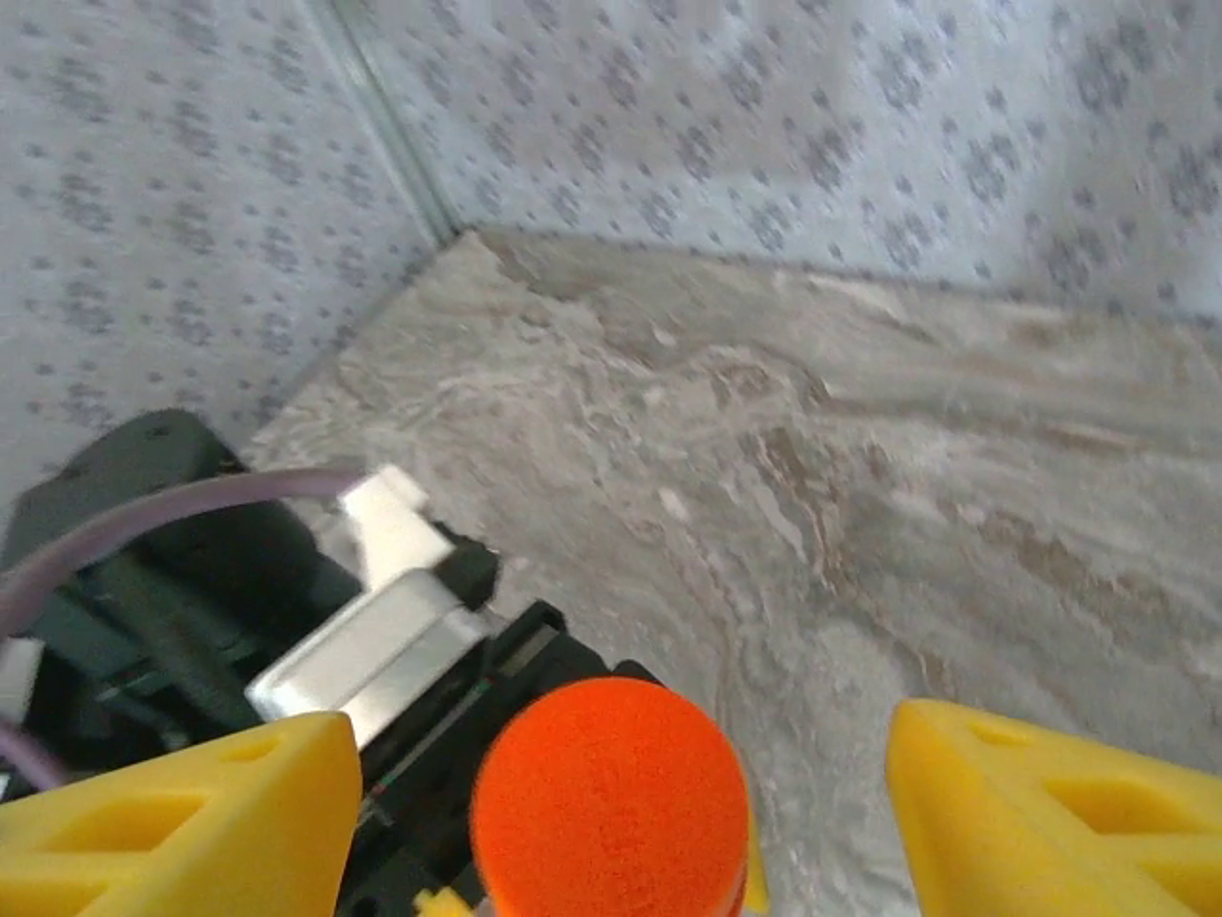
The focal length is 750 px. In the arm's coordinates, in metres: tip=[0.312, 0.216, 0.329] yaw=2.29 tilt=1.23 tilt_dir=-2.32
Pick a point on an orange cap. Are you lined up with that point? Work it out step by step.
Orange cap: pixel (608, 807)
Spot straight below the gripper: (692, 841)
Offset right in the picture: about -0.014 m
Offset up in the picture: about 0.005 m
Picture right, in the arm's axes = (cos(yaw), sin(yaw)) = (cos(2.29), sin(2.29)) = (-0.659, 0.752)
Picture up, in the arm's axes = (-sin(yaw), cos(yaw)) = (-0.752, -0.659)
Move = offset right * picture right + offset up * picture up = -0.014 * (-0.659, 0.752) + 0.005 * (-0.752, -0.659) = (0.005, -0.014) m
Target = tip + move = (0.312, 0.216) + (0.005, -0.014) = (0.317, 0.202) m
Length of the move = sqrt(0.005^2 + (-0.014)^2) = 0.015 m
Lined up (within 0.02 m)? 0.015 < 0.02, so yes
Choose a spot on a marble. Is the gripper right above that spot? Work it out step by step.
Marble: pixel (829, 497)
Spot straight below the gripper: (692, 841)
Offset right in the picture: about 0.057 m
Offset up in the picture: about 0.279 m
Picture right, in the arm's axes = (cos(yaw), sin(yaw)) = (cos(2.29), sin(2.29)) = (-0.659, 0.752)
Picture up, in the arm's axes = (-sin(yaw), cos(yaw)) = (-0.752, -0.659)
Move = offset right * picture right + offset up * picture up = 0.057 * (-0.659, 0.752) + 0.279 * (-0.752, -0.659) = (-0.247, -0.141) m
Target = tip + move = (0.312, 0.216) + (-0.247, -0.141) = (0.065, 0.075) m
Length of the move = sqrt((-0.247)^2 + (-0.141)^2) = 0.284 m
Lined up (within 0.02 m)? 0.284 >= 0.02, so no
